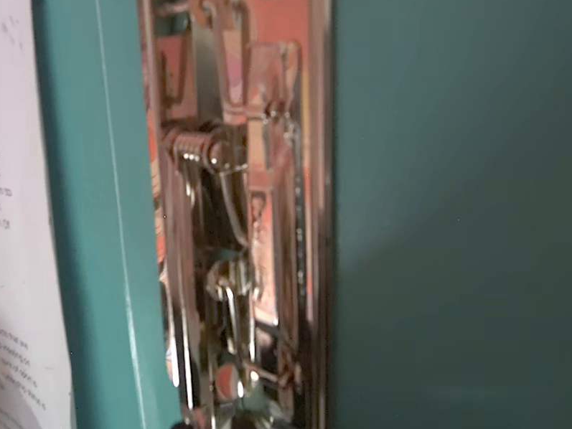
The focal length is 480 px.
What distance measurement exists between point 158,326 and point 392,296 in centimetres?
6.1

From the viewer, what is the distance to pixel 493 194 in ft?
0.238

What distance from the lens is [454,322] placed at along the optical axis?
81 mm

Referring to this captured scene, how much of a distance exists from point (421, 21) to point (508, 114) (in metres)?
0.016

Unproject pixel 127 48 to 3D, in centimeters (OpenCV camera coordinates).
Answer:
(-3.5, -3.4, 9.8)

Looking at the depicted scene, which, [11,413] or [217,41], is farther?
[11,413]

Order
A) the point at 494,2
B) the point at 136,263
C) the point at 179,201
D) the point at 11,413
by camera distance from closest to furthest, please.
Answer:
the point at 494,2 < the point at 179,201 < the point at 136,263 < the point at 11,413

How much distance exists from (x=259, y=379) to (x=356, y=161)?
46mm

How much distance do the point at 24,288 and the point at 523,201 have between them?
0.143 metres

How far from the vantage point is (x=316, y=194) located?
0.083 metres

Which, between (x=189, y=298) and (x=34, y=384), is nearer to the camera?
(x=189, y=298)

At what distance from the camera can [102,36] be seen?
101 millimetres

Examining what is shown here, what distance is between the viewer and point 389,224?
8.2 cm

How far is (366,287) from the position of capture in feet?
0.285

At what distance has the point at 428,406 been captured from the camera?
0.288ft

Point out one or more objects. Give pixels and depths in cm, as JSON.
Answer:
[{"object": "metal clip", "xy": [251, 189], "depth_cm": 8.8}]

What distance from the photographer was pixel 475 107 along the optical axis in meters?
0.070

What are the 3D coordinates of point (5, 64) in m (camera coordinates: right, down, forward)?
(-0.079, -0.039, 0.122)
